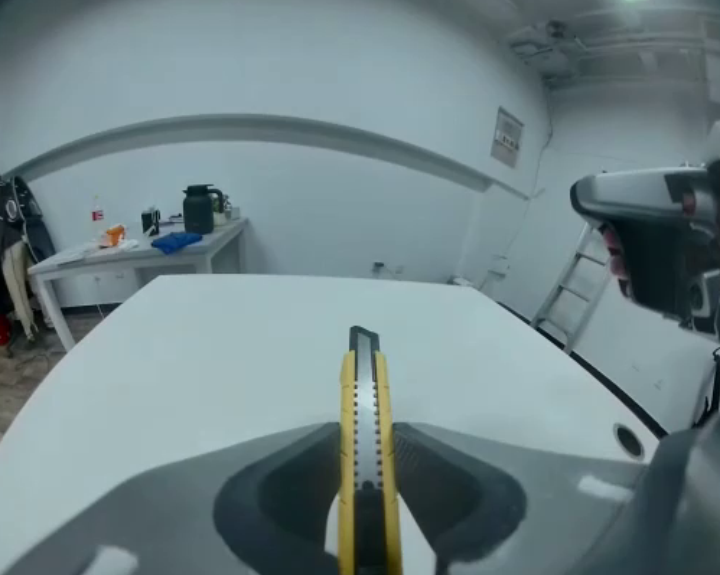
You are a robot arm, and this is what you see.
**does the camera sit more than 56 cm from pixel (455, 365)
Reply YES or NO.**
NO

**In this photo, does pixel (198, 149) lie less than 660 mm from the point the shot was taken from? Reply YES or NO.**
NO

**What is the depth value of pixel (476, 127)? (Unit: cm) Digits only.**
158.4

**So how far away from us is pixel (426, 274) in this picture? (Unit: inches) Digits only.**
84.3

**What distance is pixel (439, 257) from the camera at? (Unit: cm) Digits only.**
210.0

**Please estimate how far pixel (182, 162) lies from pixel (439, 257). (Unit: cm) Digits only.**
226.3

